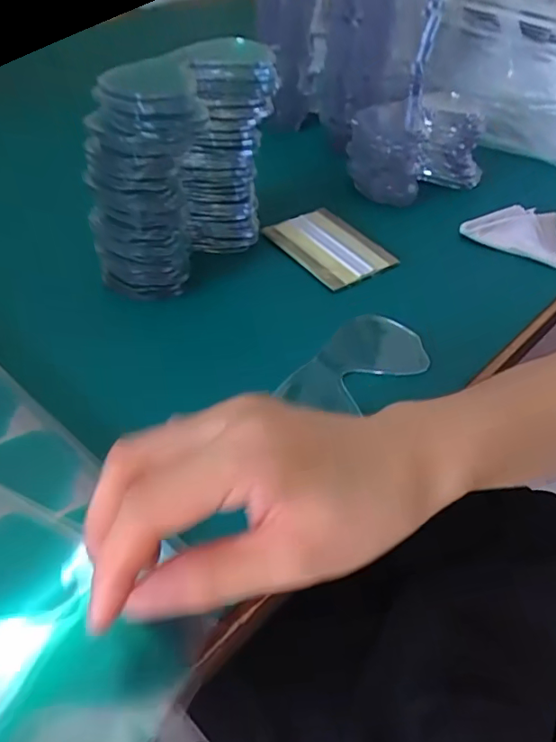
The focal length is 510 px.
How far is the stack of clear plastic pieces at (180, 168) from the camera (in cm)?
38.5
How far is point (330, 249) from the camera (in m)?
0.450
